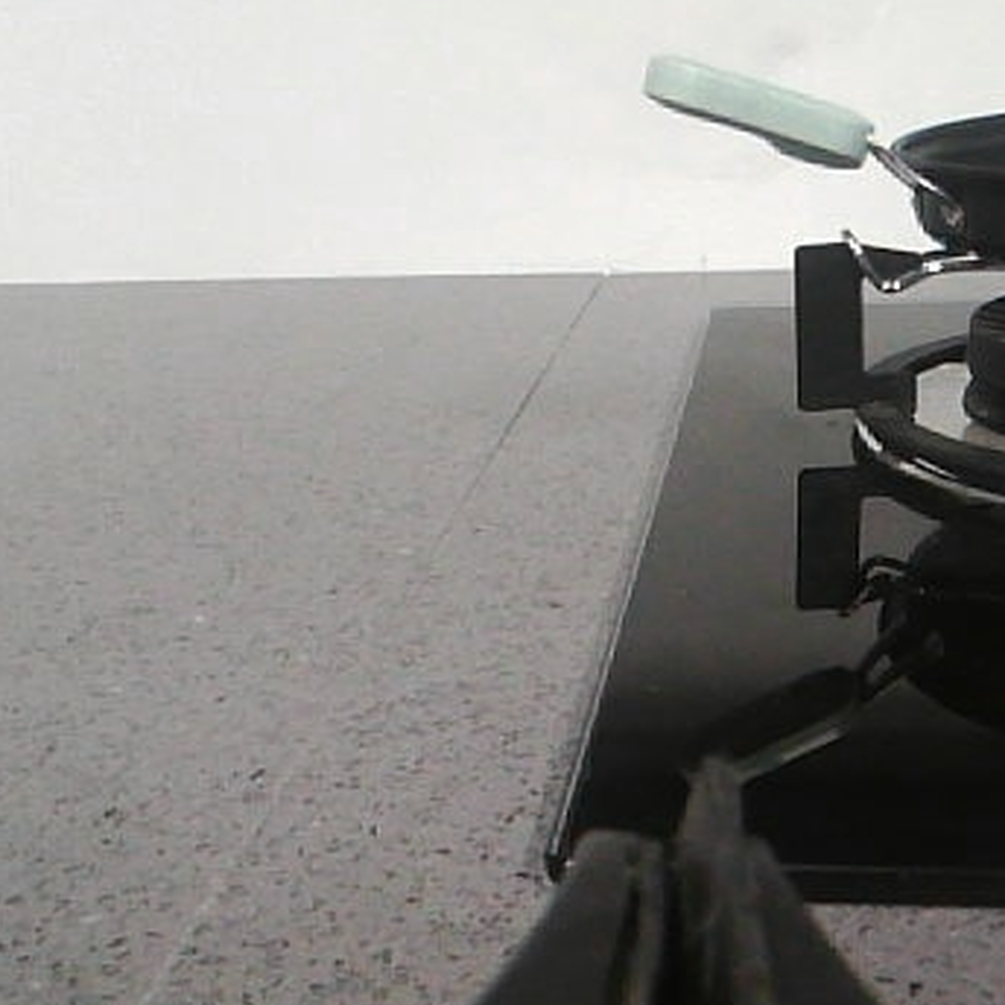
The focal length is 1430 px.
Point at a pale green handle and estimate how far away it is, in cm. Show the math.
Position in the image: (819, 132)
Edge pixels: (646, 74), (870, 149)
Apparent size = sqrt((870 - 646)^2 + (149 - 74)^2) = 236 px
Real size ≈ 6.4 cm
Distance from the camera = focal length * real size / apparent size = 1430 * 6.4 / 236 = 38.8 cm
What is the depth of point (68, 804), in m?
0.285
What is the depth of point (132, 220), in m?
0.719
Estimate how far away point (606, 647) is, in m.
0.337
